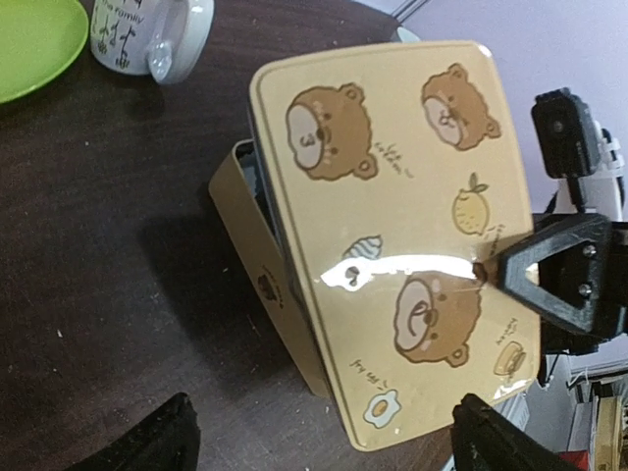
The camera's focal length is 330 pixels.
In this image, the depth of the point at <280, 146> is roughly 0.12 m.
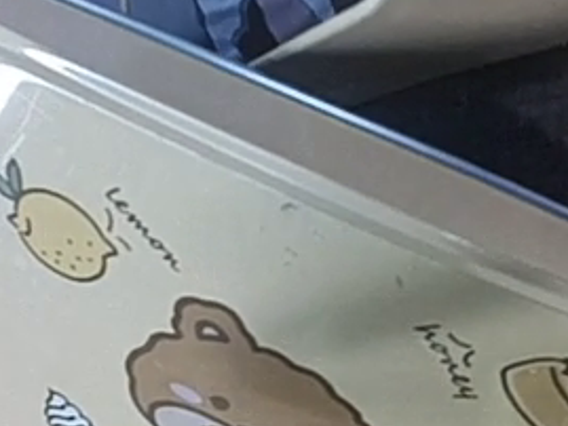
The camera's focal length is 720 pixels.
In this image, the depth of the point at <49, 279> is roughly 0.12 m.
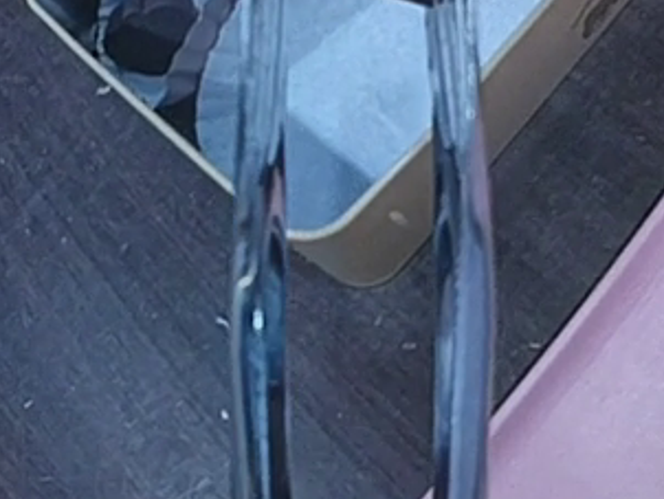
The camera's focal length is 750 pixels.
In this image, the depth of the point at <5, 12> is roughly 0.24 m.
